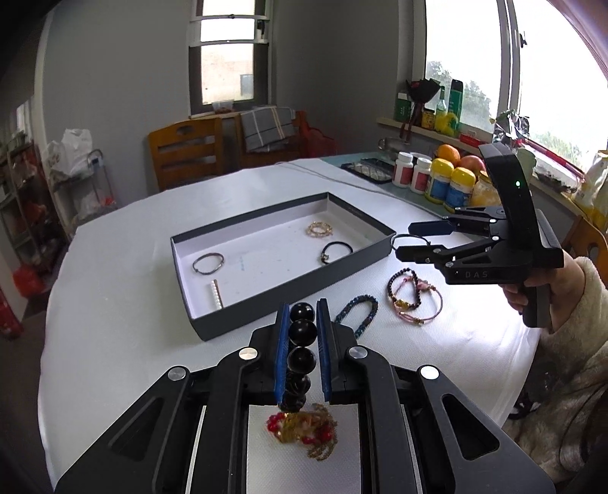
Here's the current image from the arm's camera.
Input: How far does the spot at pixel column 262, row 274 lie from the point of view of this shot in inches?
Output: 12.2
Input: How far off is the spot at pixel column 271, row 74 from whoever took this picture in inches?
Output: 45.3
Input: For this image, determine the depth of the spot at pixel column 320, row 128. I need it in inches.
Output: 53.4
